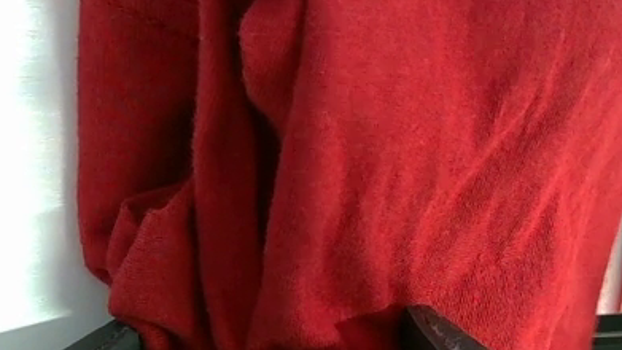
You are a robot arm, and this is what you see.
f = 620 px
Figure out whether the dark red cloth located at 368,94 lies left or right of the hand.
right
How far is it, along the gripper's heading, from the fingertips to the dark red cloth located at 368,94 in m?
0.007 meters
